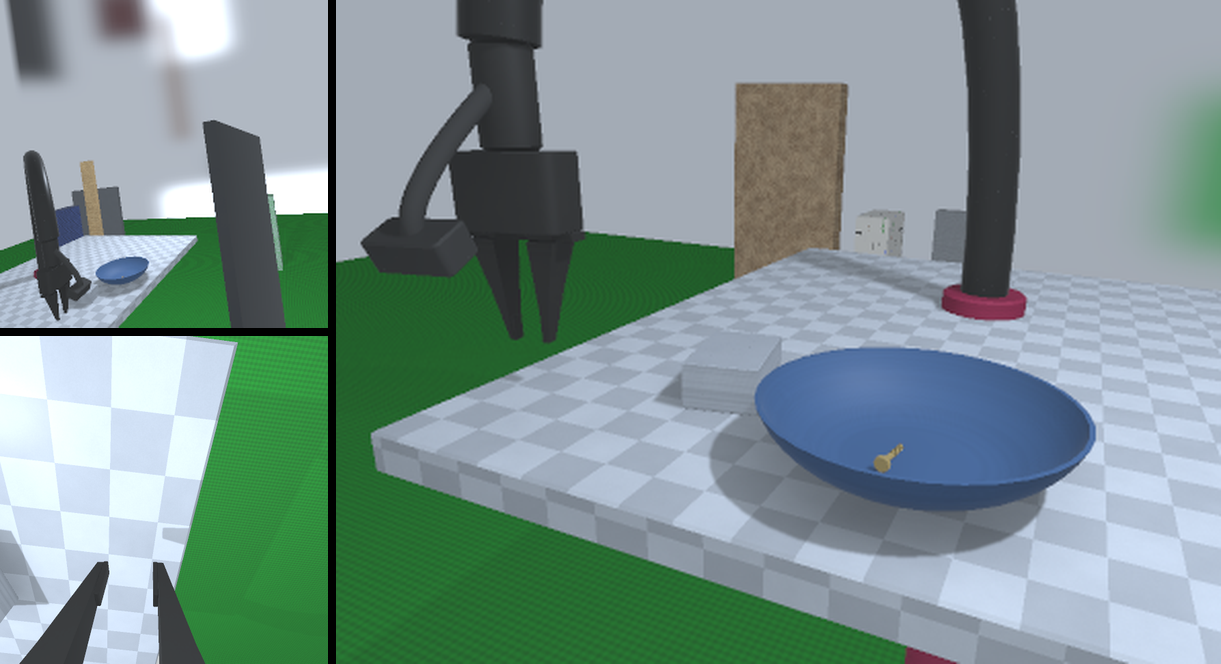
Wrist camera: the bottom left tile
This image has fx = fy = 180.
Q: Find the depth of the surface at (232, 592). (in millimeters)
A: 1403
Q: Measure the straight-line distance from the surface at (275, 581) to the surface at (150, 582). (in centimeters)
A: 154.5
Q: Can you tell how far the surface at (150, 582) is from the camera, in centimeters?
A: 14.9
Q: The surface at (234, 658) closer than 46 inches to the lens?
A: no
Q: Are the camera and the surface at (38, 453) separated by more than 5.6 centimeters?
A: yes
